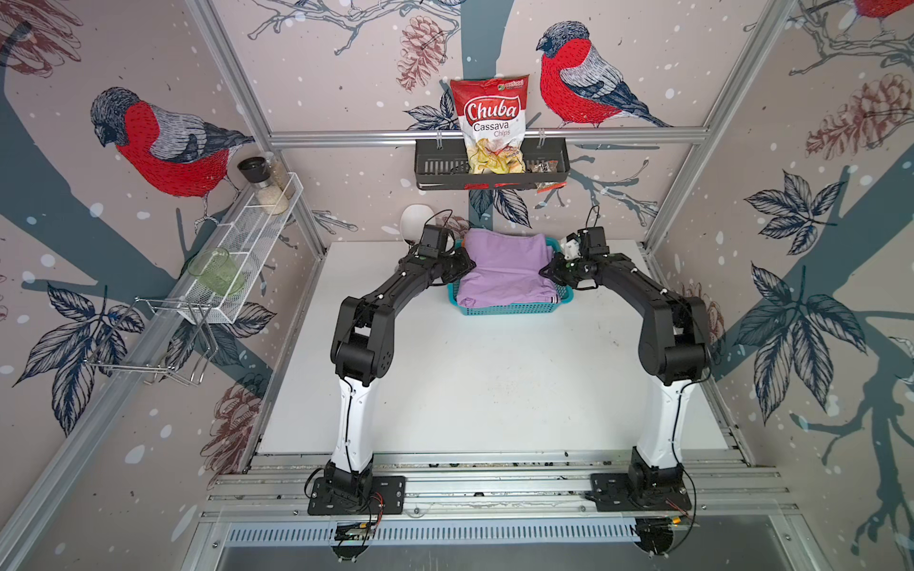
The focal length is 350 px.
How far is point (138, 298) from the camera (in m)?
0.605
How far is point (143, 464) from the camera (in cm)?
60.6
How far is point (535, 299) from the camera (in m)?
0.930
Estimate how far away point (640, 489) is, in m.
0.670
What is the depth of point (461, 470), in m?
0.800
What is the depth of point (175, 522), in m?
0.679
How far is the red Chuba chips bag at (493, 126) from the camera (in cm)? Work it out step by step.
Actual span ≈ 15.8 cm
Edges: (461, 128), (525, 124)
Span in the image = sqrt((525 - 461)^2 + (128 - 124)^2) = 64 px
Distance = focal length * actual span / span in the image = 350 * 15.8 / 64 = 86.4 cm
